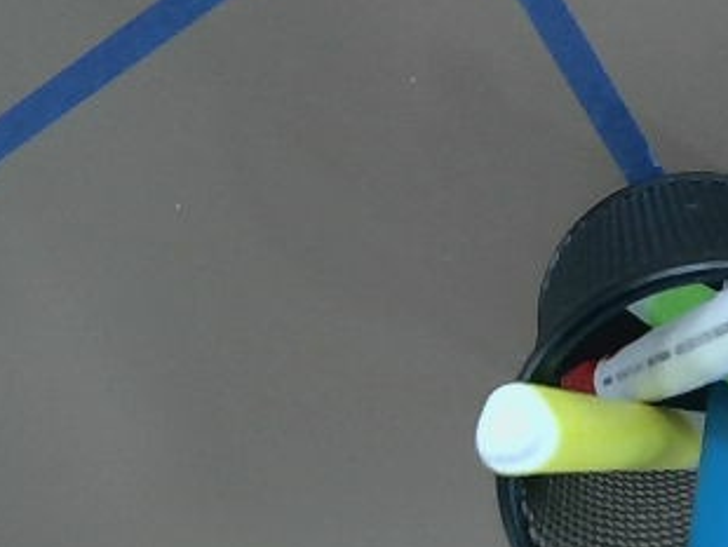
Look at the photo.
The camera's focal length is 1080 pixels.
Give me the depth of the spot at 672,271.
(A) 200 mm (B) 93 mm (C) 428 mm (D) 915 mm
(A)

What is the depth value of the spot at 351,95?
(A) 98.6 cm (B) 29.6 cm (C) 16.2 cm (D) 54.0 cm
(B)

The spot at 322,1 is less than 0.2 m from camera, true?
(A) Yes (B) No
(B)

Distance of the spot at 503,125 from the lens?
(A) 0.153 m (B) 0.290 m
(B)

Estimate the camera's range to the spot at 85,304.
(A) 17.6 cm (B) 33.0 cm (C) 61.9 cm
(B)

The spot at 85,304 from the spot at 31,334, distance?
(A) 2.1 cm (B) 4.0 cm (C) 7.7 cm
(A)

